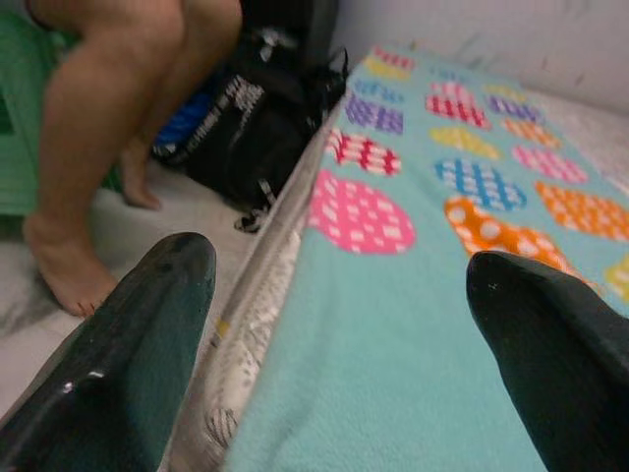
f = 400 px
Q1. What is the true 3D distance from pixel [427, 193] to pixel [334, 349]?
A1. Roughly 11.2 inches.

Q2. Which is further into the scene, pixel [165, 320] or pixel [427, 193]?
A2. Pixel [427, 193].

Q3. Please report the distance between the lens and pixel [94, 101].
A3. Roughly 21.6 inches.

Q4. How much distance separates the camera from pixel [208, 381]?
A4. Roughly 9.3 inches.

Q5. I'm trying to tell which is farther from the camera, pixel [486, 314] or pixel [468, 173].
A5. Pixel [468, 173].

